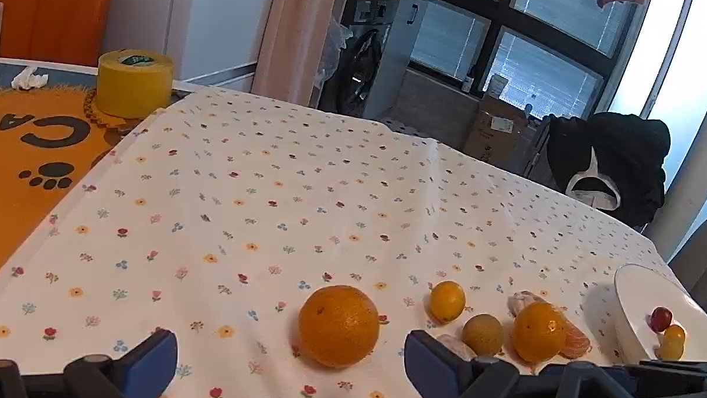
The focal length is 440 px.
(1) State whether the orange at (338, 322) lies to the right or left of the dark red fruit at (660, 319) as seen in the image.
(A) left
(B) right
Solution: A
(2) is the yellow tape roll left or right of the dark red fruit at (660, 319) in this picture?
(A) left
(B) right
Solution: A
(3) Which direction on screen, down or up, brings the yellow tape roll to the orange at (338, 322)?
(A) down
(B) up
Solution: A
